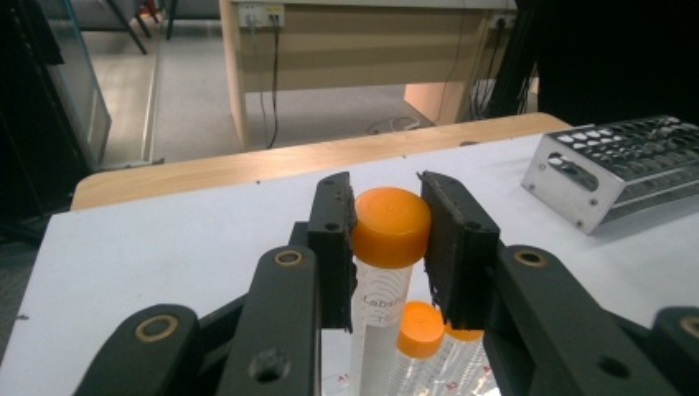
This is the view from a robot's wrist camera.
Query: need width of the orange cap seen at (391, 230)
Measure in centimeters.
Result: approximately 1.9 centimeters
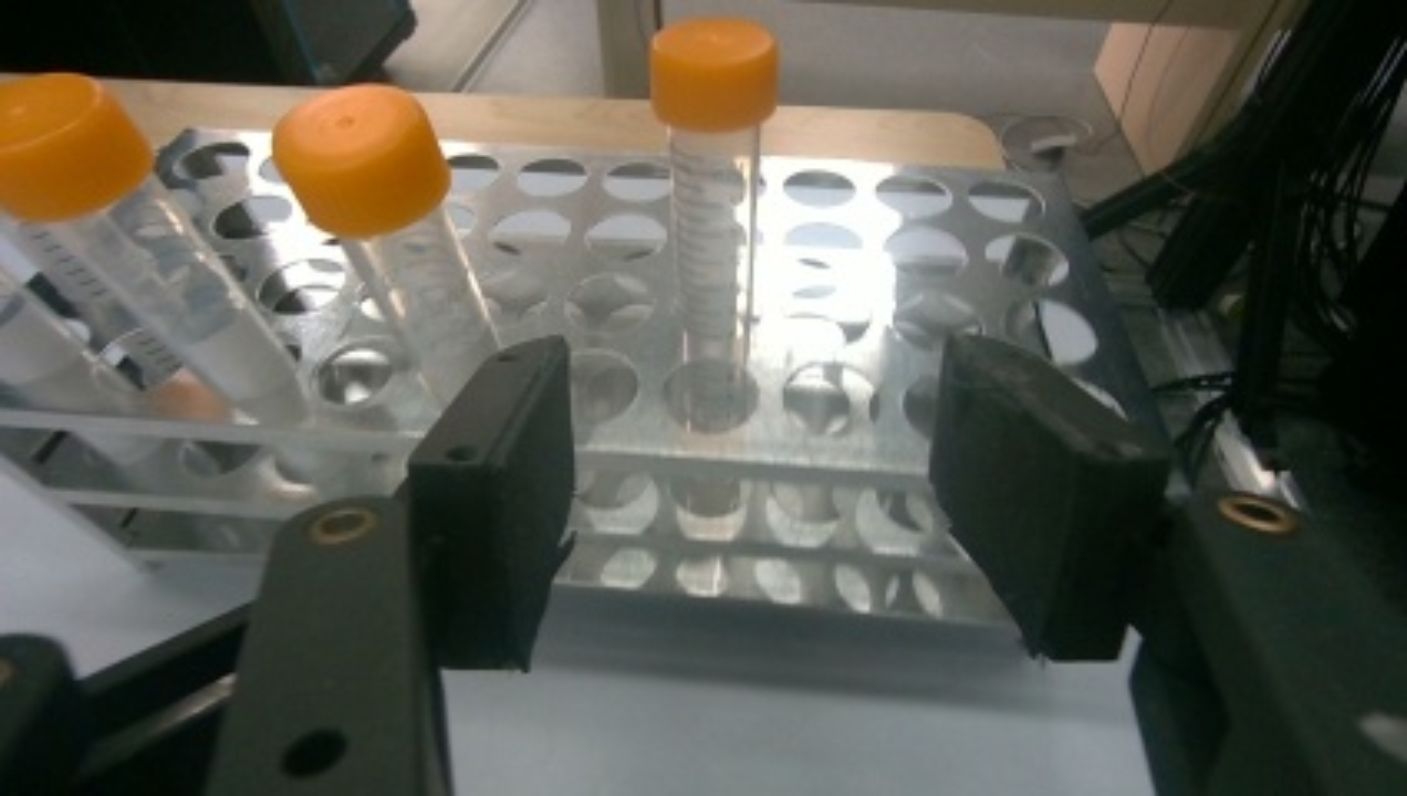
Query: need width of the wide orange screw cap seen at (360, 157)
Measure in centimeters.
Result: approximately 1.9 centimeters
